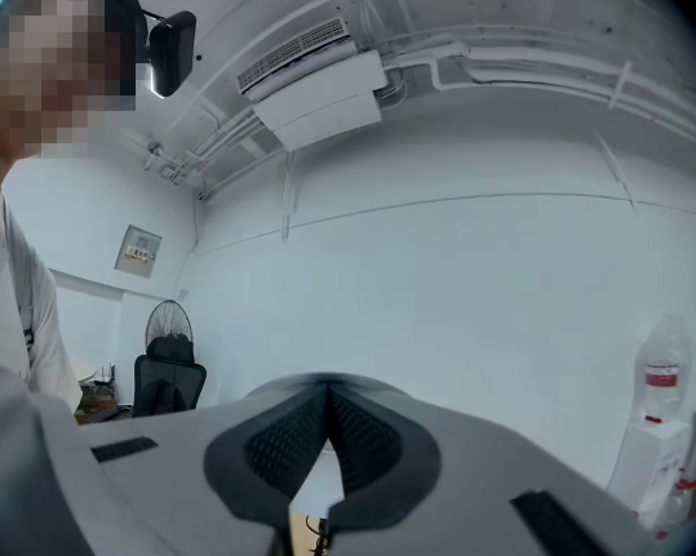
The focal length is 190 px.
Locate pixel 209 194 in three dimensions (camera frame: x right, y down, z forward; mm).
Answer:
(-2006, -1273, 2360)

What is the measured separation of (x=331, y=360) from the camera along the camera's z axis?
3.631 ft

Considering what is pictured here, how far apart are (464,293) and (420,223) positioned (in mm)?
477

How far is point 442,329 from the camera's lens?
92.8cm

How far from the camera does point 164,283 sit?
1906 millimetres

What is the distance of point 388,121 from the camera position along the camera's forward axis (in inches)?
59.26

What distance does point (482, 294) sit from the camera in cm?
89.4

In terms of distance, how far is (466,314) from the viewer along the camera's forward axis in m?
0.901

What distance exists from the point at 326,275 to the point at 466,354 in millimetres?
941

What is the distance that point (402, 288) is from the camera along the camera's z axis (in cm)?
107.1

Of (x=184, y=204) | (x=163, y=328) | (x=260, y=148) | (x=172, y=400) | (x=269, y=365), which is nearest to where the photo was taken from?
(x=172, y=400)

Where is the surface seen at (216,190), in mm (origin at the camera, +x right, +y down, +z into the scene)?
(-1825, -1269, 2278)

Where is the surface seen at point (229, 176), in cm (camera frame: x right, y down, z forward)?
(-160.7, -143.6, 224.9)

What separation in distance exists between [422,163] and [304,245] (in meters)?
1.054

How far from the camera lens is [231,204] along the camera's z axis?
2117mm

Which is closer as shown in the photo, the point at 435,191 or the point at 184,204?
the point at 435,191

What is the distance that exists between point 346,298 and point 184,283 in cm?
232.7

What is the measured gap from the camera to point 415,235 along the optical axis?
3.687 feet

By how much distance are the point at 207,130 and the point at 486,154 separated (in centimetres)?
261.9

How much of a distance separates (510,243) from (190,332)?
7.729 feet

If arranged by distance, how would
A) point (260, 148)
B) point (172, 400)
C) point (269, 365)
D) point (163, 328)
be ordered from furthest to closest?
point (260, 148)
point (163, 328)
point (269, 365)
point (172, 400)

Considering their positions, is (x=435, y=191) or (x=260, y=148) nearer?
(x=435, y=191)

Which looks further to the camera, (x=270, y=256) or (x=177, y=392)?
(x=270, y=256)
